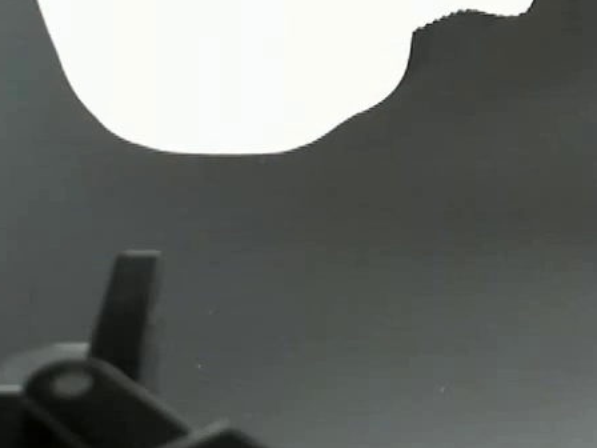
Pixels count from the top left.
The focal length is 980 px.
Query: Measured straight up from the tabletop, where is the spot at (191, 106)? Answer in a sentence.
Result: The spot at (191, 106) is 71 millimeters above the tabletop.
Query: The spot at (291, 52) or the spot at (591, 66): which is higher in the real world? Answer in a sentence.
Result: Of the spot at (291, 52) and the spot at (591, 66), the spot at (291, 52) is higher.
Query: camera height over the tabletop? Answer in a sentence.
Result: The camera is 341 millimeters above the tabletop.
